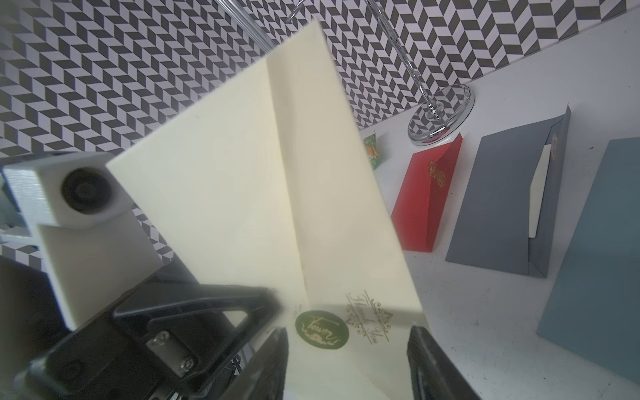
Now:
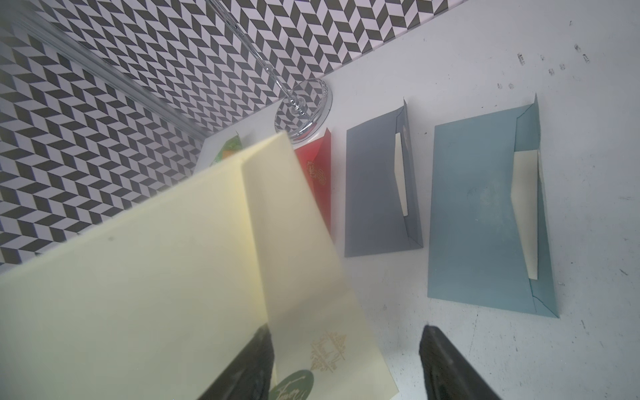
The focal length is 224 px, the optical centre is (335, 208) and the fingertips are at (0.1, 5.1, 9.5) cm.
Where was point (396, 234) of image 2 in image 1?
[513, 254]
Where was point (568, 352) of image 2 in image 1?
out of view
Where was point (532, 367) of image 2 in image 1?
out of view
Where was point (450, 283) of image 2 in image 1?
[574, 330]
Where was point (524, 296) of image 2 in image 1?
out of view
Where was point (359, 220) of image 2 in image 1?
[470, 229]
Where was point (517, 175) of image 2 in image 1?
out of view
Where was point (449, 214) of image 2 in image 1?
[594, 249]
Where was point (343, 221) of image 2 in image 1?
[453, 225]
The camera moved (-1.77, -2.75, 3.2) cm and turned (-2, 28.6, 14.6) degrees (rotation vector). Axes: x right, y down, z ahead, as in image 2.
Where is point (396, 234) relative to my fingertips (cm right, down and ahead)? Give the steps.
Match in image 1: (513, 254)
Lens distortion: small
Corrected for the turn = (513, 254) rotated by (2, -28.6, -14.6) degrees = (378, 213)
Shift in y = 213 − 234 = -21 px
Pixels from centre = 213 − 208 = 5 px
Depth = (focal length × move down − pixels from centre × move ahead) ÷ shift = (224 × (-2.75) − 5 × 3.2) ÷ (-21) = (-616 − 16) ÷ (-21) = -632 ÷ (-21) = 30.1 cm
Right of the camera ≈ 8.1 cm
Down from the camera ≈ 3.2 cm
Offset = (right, down, depth) − fingertips = (8.1, 3.2, 30.1) − (0.1, 5.1, 9.5) = (8.0, -1.9, 20.6) cm
Between the fingers? no
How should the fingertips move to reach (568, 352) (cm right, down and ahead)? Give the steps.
Match in image 1: out of view, so can't triangulate
Depth by eye ≈ 18.3 cm
Right of the camera ≈ 19.1 cm
Down from the camera ≈ 11.0 cm
Offset = (right, down, depth) − fingertips = (19.1, 11.0, 18.3) − (0.1, 5.1, 9.5) = (19.0, 5.9, 8.8) cm
Between the fingers? no
